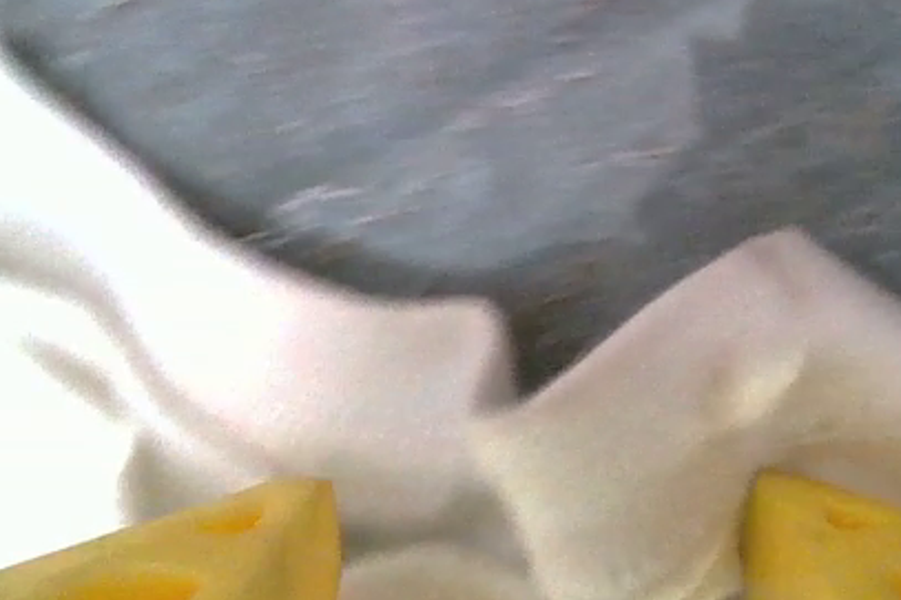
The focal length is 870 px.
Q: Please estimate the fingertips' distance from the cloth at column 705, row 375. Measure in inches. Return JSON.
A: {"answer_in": 0.9}
